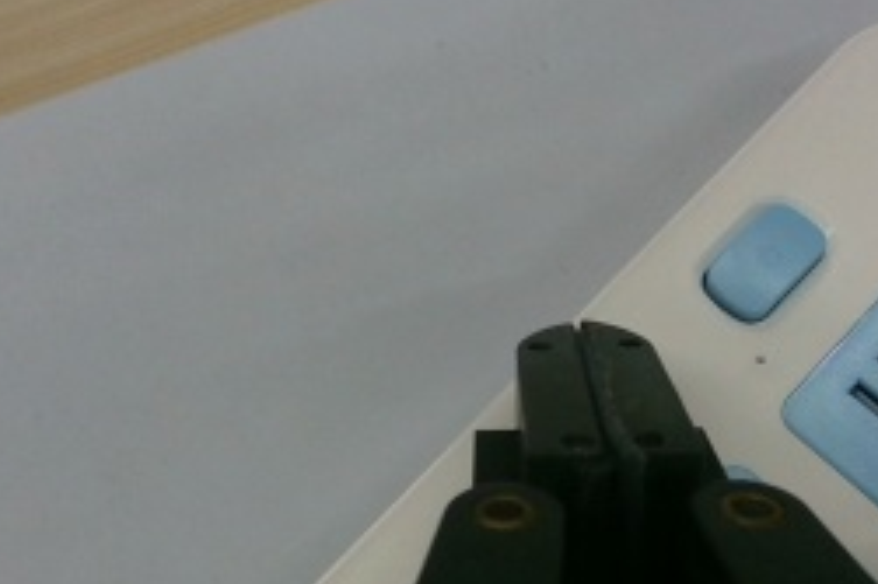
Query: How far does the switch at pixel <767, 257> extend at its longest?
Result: 0.7 inches
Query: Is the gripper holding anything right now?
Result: No, its fingers are closed together with nothing visible between them.
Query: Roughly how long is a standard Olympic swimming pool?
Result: 50 metres
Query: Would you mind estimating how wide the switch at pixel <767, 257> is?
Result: 0.5 inches
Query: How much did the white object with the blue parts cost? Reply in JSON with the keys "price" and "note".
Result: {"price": null, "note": "The price can't be told from the photo."}
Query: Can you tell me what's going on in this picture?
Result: A black two-fingered gripper is seen over the edge of a white panel with light blue parts, which lies on a pale grey surface with a bit of wood-grain visible in one corner.
